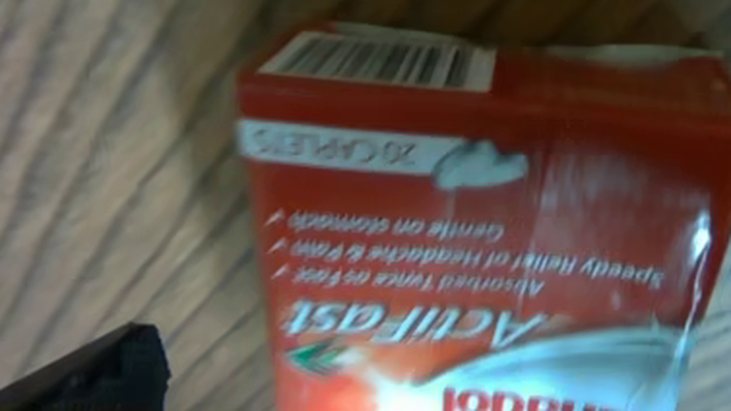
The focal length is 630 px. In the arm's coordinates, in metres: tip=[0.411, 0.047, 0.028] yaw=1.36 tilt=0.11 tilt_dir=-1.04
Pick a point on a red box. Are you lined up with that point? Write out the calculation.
Red box: pixel (497, 189)
Where the gripper would land: (456, 338)
Offset right in the picture ≈ 0.005 m
Offset up in the picture ≈ 0.029 m
Picture right, in the arm's axes = (cos(yaw), sin(yaw)) = (cos(1.36), sin(1.36)) = (0.209, 0.978)
Picture up, in the arm's axes = (-sin(yaw), cos(yaw)) = (-0.978, 0.209)
Move = offset right × picture right + offset up × picture up = 0.005 × (0.209, 0.978) + 0.029 × (-0.978, 0.209) = (-0.027, 0.011) m
Goal = tip + move = (0.411, 0.047) + (-0.027, 0.011) = (0.384, 0.058) m
Distance to move = √((-0.027)² + 0.011²) = 0.029 m
Lined up (within 0.02 m)? 0.029 ≥ 0.02, so no
